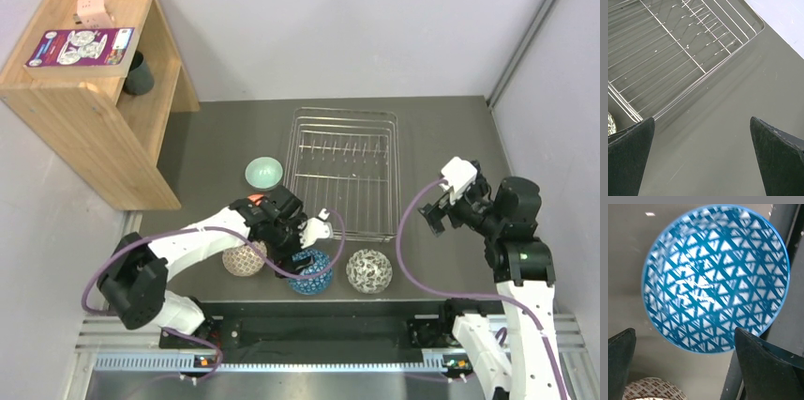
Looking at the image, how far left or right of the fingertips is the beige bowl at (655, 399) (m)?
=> left by 0.027 m
